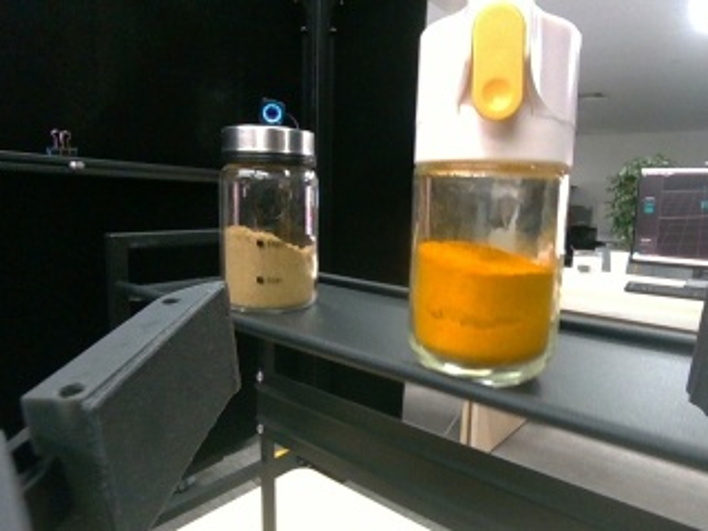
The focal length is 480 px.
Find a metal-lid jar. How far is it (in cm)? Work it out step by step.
Pixel: (268, 220)
Edge pixels: (220, 217), (317, 217)
Size in pixels = 317 - 220 = 97 px
Real size: about 5.2 cm
Depth = focal length * real size / size in pixels = 480 * 5.2 / 97 = 25.7 cm
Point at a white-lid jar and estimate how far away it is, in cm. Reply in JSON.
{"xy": [485, 209], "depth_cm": 15.5}
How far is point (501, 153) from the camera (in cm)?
15.1
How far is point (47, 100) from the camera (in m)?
0.964
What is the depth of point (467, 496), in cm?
27.9
